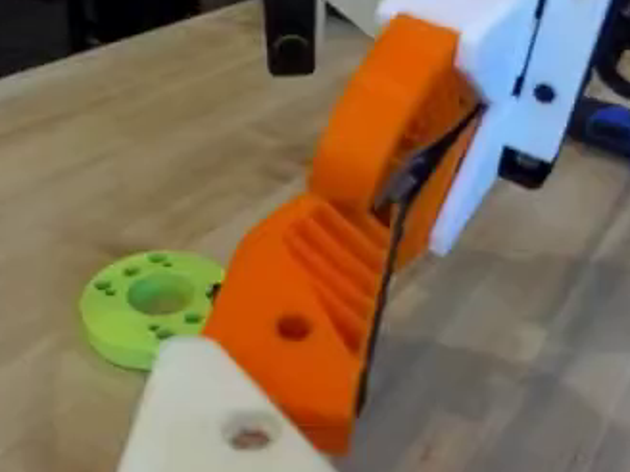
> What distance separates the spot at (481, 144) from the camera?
24.8 cm.
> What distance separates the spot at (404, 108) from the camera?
17.5 cm.
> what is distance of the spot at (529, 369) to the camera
40.2 cm.
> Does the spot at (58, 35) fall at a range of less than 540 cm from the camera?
Yes.
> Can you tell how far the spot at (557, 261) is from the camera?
49.5 cm.
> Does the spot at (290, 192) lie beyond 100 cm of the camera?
No.
